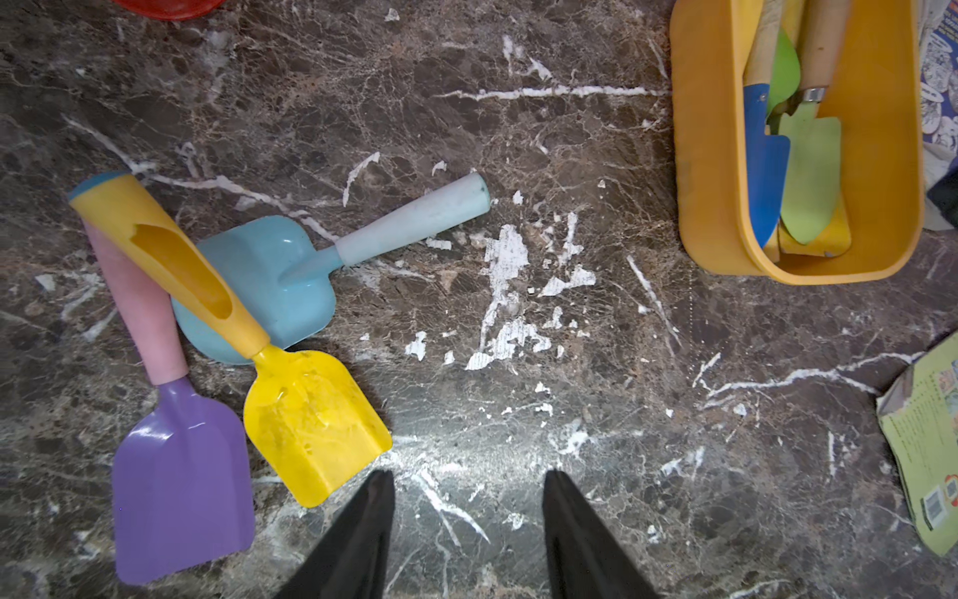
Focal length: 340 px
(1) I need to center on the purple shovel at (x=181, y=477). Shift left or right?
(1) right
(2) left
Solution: (2)
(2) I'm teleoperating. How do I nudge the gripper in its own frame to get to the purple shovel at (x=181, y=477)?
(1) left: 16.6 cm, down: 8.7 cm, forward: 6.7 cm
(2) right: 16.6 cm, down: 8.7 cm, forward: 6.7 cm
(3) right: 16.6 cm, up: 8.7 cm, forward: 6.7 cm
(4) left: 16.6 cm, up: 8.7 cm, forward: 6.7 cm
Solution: (1)
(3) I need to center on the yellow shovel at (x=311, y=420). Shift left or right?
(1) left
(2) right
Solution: (1)
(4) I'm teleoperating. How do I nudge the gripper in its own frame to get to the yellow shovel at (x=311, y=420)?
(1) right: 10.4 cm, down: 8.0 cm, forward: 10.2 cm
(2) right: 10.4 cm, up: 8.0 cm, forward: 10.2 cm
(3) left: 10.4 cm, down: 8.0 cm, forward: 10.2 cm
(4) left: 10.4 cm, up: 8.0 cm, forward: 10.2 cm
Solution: (3)
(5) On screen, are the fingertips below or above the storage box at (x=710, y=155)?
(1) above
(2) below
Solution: (2)
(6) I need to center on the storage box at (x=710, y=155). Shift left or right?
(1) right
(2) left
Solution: (1)
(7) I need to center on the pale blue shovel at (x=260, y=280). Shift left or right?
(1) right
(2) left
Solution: (2)
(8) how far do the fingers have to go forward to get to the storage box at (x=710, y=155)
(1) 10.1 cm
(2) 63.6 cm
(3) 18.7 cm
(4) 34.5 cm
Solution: (3)
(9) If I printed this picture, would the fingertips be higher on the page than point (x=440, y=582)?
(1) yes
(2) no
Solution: (1)
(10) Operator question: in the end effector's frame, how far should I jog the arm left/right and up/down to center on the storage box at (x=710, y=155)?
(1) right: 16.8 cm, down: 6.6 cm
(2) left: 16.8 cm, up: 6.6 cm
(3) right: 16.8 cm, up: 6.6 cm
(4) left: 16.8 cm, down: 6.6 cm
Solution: (3)
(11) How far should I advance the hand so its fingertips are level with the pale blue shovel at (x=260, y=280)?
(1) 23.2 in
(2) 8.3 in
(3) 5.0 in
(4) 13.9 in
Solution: (3)
